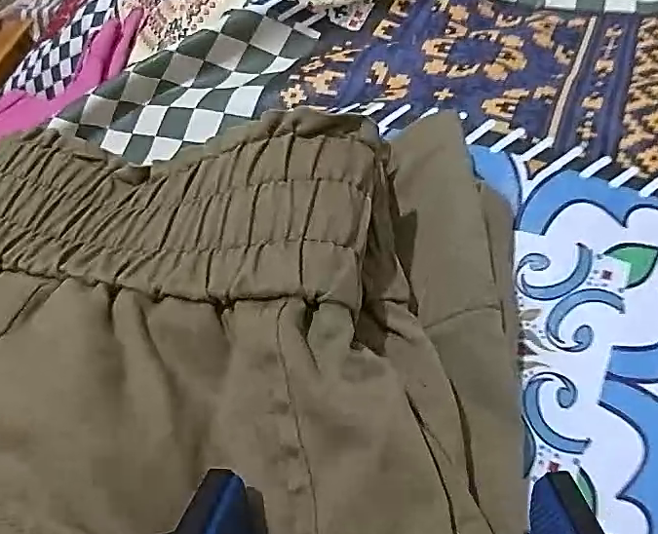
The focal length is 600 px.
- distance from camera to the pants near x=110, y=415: 13.9 cm
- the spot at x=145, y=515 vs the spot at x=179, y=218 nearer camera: the spot at x=145, y=515
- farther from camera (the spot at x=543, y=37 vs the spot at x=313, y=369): the spot at x=543, y=37
